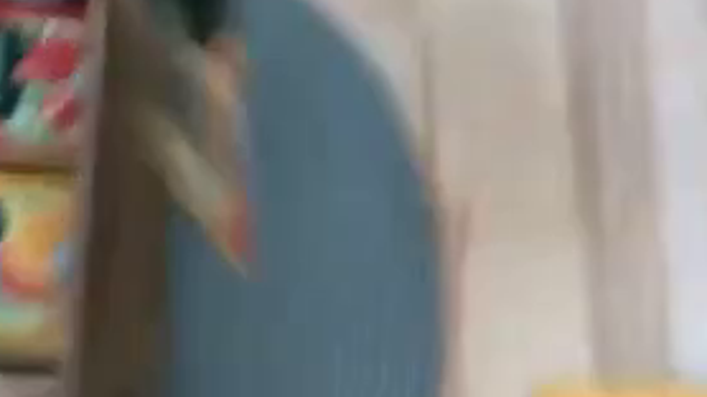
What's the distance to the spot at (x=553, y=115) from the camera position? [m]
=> 0.276 m
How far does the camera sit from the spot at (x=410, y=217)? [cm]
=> 28.1 cm
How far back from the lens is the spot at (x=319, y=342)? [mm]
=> 276 mm
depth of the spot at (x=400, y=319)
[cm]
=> 26.9 cm
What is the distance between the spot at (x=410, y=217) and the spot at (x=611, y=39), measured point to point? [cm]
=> 8.3 cm
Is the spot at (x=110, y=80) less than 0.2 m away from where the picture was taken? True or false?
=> false
